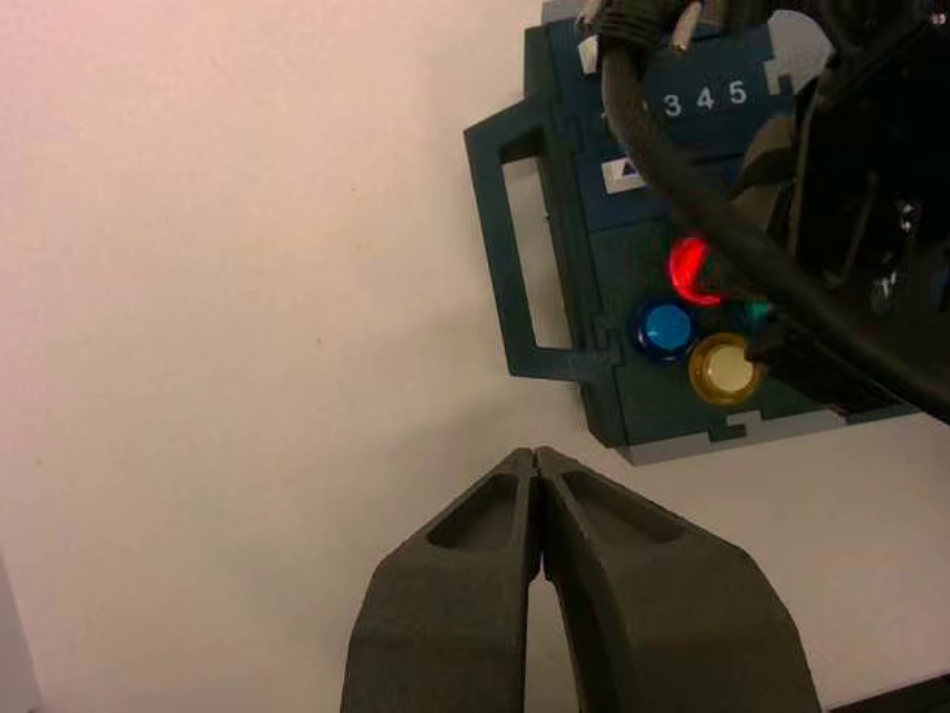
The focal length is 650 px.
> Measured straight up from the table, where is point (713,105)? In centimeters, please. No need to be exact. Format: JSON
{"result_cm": 9}
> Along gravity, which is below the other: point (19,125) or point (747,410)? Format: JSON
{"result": "point (19,125)"}
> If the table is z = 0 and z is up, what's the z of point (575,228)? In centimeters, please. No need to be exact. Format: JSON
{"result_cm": 9}
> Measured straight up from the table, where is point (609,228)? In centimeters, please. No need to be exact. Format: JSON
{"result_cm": 9}
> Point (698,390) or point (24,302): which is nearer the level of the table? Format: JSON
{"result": "point (24,302)"}
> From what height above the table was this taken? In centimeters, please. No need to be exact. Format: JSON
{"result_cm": 38}
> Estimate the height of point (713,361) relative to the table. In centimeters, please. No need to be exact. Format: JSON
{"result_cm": 9}
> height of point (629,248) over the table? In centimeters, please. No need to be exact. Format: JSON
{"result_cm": 9}
